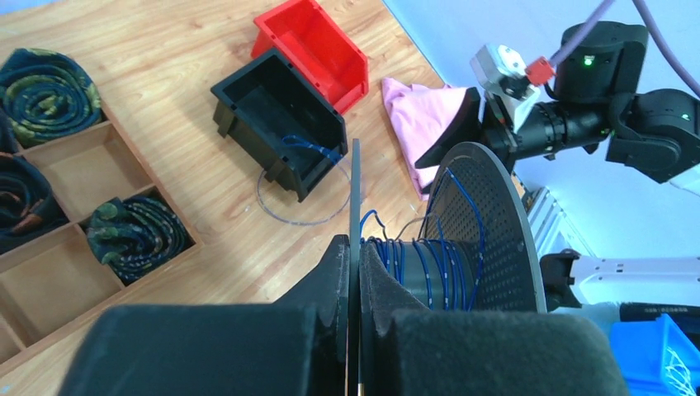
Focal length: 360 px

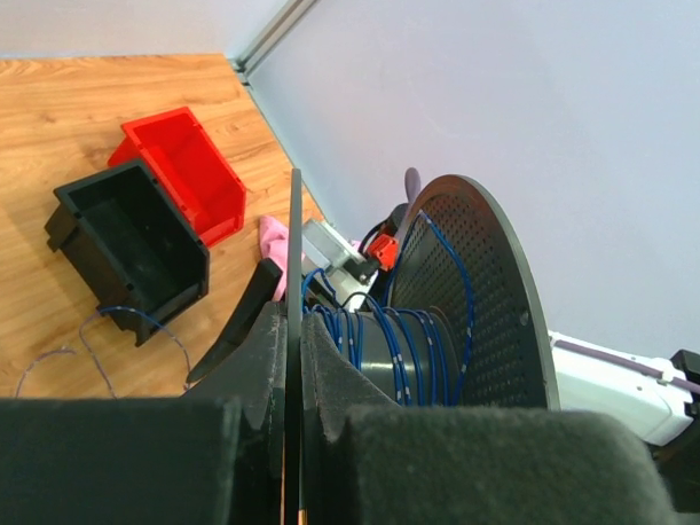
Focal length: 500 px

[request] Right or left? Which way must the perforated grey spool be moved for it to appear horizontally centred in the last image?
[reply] Left.
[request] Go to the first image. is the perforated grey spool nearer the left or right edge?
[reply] Right.
